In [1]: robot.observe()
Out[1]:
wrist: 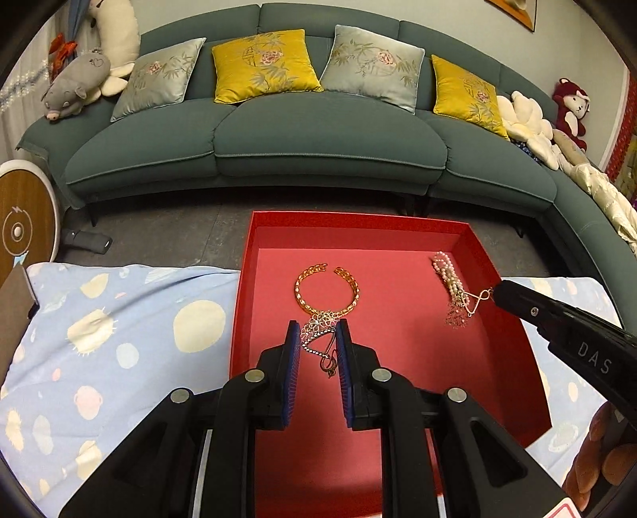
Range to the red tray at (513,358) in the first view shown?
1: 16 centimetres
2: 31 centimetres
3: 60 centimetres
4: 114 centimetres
1
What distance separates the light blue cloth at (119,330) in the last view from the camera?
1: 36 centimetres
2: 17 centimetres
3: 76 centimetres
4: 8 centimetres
2
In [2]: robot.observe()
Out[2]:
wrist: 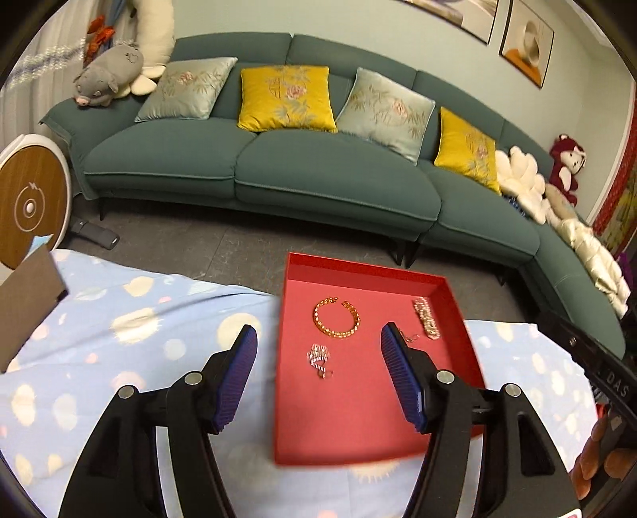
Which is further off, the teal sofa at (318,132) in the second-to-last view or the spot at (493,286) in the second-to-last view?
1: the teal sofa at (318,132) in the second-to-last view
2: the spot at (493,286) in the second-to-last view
1
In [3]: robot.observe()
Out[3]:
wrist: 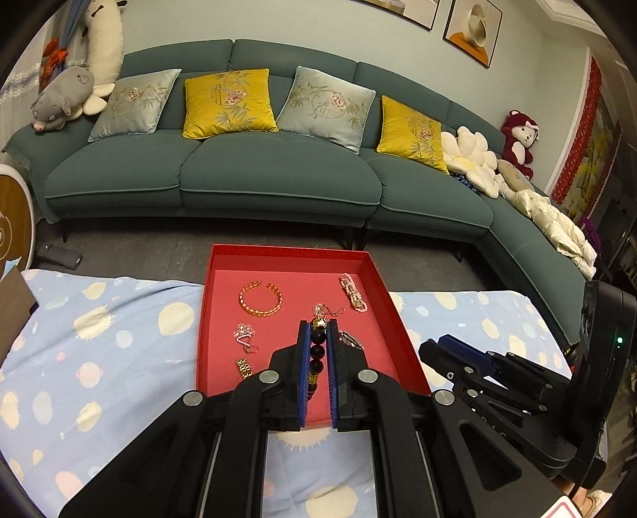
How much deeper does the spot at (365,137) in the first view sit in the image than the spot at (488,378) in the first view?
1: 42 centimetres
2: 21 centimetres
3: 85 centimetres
1
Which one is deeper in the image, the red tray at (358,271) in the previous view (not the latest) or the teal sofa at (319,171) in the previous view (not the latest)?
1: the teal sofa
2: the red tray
1
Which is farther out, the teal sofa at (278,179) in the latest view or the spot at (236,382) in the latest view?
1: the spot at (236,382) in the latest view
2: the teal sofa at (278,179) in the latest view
2
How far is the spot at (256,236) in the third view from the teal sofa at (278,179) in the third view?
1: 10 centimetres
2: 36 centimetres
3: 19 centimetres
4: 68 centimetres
2
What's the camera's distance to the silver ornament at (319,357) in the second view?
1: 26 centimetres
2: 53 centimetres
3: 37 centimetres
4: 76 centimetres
1
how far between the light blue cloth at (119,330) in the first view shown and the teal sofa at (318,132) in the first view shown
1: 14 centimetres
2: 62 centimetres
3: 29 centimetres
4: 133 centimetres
2
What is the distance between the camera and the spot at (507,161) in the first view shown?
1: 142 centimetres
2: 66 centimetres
2
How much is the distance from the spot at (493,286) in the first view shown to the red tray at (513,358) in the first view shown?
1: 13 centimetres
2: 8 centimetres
2
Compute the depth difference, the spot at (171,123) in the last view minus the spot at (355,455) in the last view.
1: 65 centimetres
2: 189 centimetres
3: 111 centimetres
1
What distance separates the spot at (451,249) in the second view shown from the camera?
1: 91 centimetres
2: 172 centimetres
1
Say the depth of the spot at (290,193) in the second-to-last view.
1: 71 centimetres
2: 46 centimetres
1
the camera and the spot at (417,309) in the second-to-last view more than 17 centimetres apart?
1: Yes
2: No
1
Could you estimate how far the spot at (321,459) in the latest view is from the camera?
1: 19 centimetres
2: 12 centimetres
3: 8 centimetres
1
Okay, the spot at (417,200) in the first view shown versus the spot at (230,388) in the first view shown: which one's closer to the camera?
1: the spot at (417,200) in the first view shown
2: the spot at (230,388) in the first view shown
2
